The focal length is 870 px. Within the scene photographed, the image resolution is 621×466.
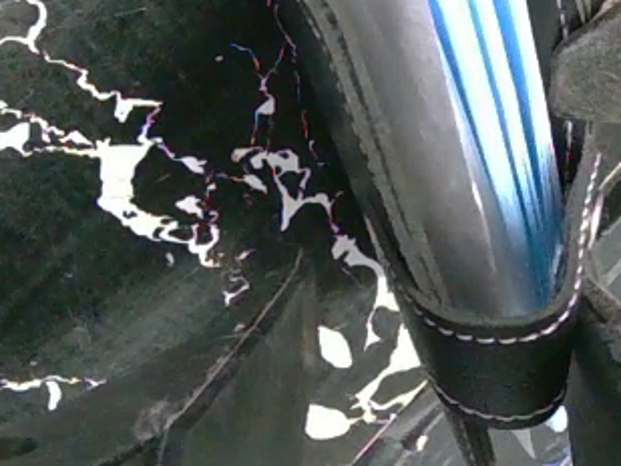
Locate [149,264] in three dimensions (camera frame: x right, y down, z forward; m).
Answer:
(-0.030, 0.006, 0.177)

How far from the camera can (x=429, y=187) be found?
116 millimetres

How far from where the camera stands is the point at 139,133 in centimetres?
16.4

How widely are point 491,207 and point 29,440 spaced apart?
0.063 m

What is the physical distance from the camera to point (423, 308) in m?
0.125

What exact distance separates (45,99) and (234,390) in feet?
0.258

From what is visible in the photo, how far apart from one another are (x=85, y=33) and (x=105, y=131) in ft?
0.059

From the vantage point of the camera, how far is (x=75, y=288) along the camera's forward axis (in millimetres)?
171

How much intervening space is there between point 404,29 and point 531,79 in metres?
0.020

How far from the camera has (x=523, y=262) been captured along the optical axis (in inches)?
4.68

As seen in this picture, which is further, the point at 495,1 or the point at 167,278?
the point at 167,278

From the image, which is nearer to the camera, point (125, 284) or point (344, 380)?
point (125, 284)

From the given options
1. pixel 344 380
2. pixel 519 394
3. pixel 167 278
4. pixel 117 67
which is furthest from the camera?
pixel 344 380

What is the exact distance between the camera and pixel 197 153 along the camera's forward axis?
0.172 metres

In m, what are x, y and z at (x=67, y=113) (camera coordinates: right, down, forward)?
(-0.041, -0.021, 0.156)

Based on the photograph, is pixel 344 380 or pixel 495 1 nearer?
pixel 495 1

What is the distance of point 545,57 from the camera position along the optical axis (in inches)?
5.10

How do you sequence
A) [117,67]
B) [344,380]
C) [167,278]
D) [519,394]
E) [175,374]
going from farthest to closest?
[344,380] → [167,278] → [117,67] → [519,394] → [175,374]

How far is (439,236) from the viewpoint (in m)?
0.118

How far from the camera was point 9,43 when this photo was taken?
14.7 centimetres

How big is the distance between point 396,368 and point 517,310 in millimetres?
108

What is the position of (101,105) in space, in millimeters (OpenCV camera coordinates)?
(-36, -23, 159)
